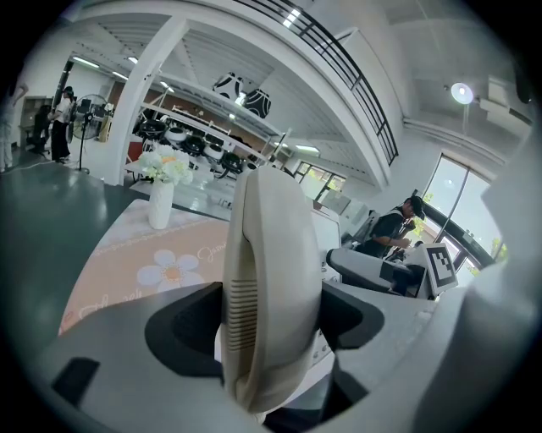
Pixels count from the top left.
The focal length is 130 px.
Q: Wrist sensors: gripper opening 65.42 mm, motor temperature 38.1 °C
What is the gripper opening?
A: 65.42 mm
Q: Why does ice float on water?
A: Ice floats because it is less dense than liquid water.
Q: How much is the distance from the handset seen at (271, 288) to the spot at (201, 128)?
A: 5.9 ft
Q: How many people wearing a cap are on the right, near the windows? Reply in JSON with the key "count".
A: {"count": 1}
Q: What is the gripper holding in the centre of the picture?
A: It is a cream-coloured telephone handset.
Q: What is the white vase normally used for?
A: It is normally used to hold flowers.
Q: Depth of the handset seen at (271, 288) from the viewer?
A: 0.2 ft
